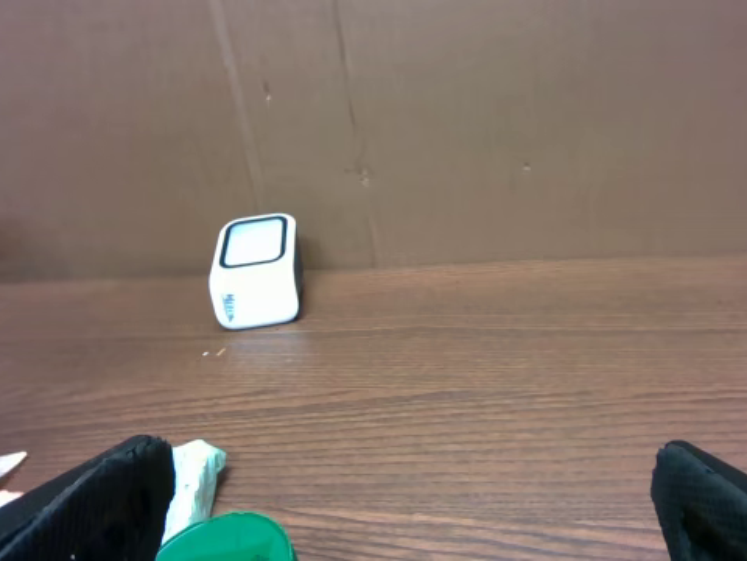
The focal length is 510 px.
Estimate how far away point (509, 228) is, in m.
0.61
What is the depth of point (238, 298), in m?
0.53
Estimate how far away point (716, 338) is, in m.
0.43
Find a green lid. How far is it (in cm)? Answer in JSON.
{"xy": [240, 536], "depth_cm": 20.4}
